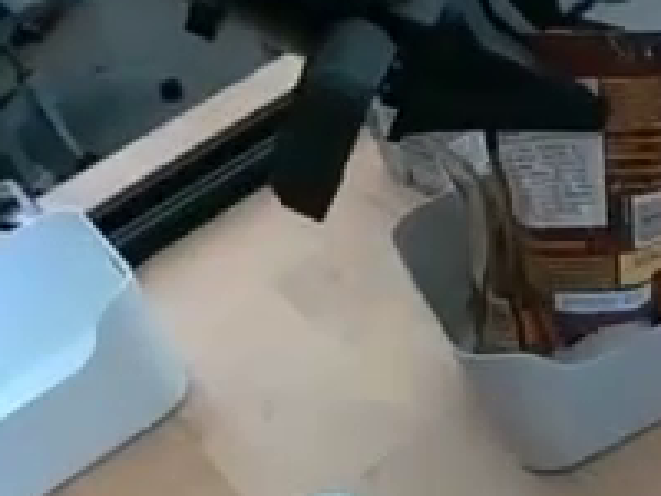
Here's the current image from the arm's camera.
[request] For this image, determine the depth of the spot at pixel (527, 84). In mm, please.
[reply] 387 mm
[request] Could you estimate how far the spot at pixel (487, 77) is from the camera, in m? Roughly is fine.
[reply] 0.38 m
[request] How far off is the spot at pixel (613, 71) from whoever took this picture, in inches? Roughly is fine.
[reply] 16 in
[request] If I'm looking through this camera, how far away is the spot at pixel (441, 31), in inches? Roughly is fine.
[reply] 14 in
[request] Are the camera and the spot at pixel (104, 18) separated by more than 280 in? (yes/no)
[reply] No
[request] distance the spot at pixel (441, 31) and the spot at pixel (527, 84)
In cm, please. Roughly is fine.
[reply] 4 cm
